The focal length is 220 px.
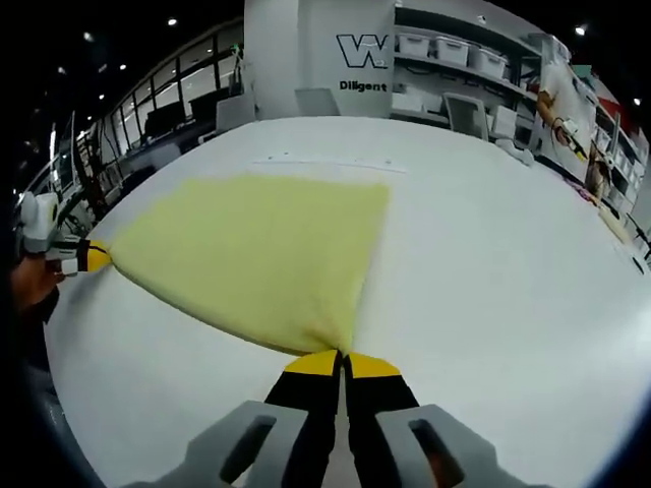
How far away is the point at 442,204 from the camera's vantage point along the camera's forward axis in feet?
0.810

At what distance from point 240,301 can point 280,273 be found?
0.122 ft

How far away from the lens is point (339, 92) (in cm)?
191.6

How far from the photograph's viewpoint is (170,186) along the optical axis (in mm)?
345

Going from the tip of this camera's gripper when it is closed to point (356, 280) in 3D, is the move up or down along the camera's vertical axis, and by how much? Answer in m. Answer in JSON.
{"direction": "up", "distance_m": 0.037}

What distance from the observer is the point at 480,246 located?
0.190m

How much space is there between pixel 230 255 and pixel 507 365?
0.241 metres

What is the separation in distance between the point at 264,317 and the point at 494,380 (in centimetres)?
16.4

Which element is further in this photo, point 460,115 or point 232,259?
point 460,115

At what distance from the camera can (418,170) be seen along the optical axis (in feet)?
1.075

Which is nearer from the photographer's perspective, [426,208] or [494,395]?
[494,395]

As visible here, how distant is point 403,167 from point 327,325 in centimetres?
30.6

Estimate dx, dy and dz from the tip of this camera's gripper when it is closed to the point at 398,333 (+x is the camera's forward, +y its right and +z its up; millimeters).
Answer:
(3, 28, 3)

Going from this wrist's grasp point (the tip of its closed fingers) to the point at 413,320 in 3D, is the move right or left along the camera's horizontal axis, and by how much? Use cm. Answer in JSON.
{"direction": "right", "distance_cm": 4.0}

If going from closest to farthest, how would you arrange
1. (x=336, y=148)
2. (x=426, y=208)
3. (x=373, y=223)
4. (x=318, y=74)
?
(x=373, y=223)
(x=426, y=208)
(x=336, y=148)
(x=318, y=74)

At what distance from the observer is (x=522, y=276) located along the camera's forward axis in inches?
6.24

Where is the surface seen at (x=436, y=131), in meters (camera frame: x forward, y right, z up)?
(0.635, 0.360, 0.454)

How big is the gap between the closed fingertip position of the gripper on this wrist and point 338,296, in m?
0.034

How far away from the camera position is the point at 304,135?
51.6cm

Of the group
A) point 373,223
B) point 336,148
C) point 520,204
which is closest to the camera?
point 373,223

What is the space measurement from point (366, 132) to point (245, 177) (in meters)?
0.392

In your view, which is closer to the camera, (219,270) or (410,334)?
(410,334)

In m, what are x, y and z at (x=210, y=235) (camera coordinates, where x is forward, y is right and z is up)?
(0.196, -0.135, 0.021)

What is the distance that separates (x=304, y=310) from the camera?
0.137 meters

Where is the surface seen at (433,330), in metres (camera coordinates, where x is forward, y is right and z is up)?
(0.130, 0.065, -0.052)

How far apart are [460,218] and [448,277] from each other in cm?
10.4

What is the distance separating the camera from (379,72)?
166.9cm
